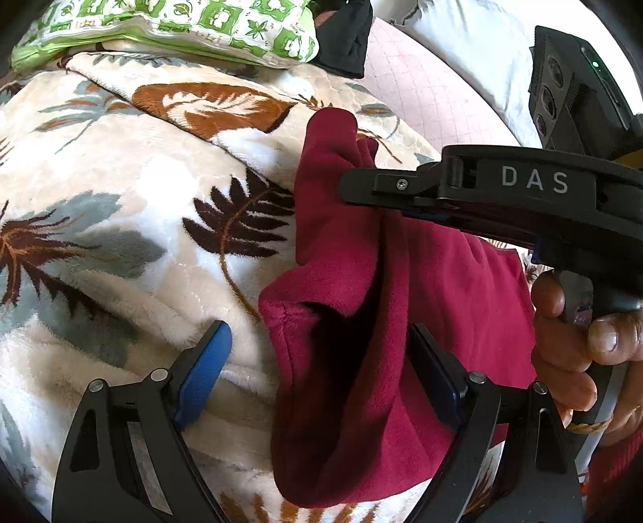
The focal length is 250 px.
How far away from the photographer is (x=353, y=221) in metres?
0.111

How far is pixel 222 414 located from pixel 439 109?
19.86 inches

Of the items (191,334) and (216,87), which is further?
(216,87)

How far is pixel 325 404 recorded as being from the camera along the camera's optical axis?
0.322 feet

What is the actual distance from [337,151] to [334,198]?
32mm

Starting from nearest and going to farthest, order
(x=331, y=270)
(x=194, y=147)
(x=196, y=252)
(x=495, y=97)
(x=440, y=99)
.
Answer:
(x=331, y=270) → (x=196, y=252) → (x=194, y=147) → (x=440, y=99) → (x=495, y=97)

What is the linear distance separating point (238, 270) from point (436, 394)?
113mm

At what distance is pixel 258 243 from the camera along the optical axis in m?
0.147

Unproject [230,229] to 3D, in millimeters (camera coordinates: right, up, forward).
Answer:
(-52, 20, 140)

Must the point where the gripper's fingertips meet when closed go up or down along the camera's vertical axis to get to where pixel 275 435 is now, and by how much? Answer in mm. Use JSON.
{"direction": "down", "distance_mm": 42}

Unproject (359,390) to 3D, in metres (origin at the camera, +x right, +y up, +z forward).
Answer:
(0.016, -0.048, 0.086)

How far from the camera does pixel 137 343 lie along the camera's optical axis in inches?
3.27

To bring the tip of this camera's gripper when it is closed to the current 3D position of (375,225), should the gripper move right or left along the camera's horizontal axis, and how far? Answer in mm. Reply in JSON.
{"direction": "right", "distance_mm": 27}

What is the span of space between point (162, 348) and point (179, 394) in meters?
0.035

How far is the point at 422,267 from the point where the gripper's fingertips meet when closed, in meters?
0.083

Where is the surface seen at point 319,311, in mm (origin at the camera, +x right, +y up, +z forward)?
(1, -20, 104)

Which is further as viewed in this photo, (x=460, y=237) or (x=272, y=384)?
(x=460, y=237)

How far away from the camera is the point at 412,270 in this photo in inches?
6.17

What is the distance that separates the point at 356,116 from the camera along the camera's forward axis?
341 millimetres

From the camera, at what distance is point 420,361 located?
9.4 centimetres

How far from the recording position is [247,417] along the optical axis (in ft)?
0.300

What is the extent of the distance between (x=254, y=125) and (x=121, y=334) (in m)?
0.195

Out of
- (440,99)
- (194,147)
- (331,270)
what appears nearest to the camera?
(331,270)

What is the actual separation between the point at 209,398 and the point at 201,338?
0.090ft

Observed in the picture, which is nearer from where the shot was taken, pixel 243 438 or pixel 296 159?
pixel 243 438

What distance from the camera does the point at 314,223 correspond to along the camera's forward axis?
121mm

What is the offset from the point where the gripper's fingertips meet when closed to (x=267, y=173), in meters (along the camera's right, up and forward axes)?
(-0.038, 0.102, 0.045)
